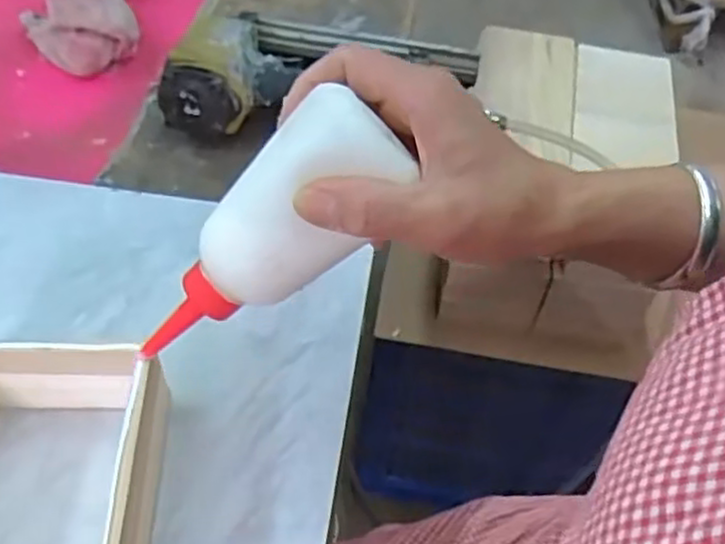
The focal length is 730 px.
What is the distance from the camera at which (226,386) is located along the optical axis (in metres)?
0.413

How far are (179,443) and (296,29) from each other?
40.0 centimetres

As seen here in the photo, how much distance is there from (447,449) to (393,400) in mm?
143

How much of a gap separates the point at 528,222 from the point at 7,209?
0.355 m

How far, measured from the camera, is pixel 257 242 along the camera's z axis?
0.309 m

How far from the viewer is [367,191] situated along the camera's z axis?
29.8 cm

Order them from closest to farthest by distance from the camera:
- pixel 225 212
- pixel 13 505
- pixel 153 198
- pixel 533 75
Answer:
1. pixel 225 212
2. pixel 13 505
3. pixel 153 198
4. pixel 533 75

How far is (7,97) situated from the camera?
0.603 metres

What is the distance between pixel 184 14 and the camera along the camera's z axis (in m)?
0.719

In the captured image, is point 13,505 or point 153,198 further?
point 153,198

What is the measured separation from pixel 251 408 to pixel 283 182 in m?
0.156

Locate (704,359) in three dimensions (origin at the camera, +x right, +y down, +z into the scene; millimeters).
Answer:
(88, 22, 191)

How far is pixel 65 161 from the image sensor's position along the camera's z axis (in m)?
0.564

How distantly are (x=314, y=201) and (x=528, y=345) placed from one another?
0.532 m

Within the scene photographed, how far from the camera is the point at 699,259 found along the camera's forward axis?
33.9cm

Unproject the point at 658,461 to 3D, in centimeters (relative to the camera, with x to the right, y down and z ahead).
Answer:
(7.1, 4.5, 17.8)

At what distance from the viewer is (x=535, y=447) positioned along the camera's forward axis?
92.0 centimetres

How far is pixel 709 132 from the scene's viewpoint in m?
1.129

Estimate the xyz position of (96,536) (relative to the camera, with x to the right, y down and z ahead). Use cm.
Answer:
(-13.0, 13.0, 35.0)

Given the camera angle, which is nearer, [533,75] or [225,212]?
[225,212]

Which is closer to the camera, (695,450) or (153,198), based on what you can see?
(695,450)

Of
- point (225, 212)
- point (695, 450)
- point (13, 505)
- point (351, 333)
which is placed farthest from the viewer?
point (351, 333)

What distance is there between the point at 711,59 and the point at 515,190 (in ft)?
6.089
